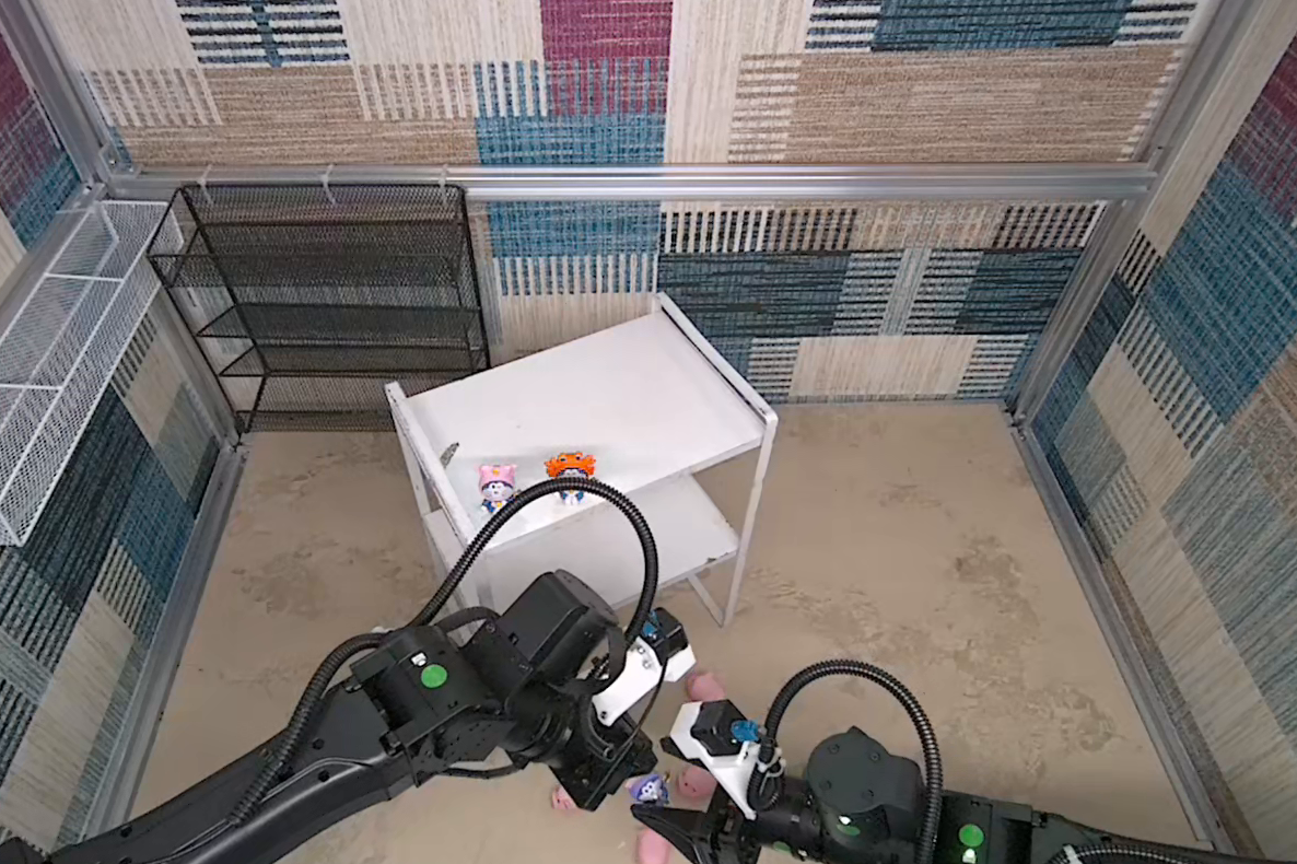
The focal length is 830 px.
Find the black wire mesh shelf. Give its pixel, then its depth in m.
(308, 303), 1.120 m
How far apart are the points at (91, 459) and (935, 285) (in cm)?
107.4
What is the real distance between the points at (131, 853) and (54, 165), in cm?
79.2
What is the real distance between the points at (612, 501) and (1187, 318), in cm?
76.2
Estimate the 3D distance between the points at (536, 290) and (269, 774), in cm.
79.9
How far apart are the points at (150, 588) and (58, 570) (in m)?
0.183
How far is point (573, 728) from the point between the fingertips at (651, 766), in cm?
13.3
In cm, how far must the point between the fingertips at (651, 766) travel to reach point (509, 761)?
14.3
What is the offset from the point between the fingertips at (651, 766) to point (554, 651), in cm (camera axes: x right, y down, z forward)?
-7.3, -12.3, -14.6
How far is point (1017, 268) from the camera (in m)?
1.098
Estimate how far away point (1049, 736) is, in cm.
92.1
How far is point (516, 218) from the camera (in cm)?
102.9
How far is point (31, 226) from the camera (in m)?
0.852
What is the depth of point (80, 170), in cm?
92.6
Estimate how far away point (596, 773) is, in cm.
59.9
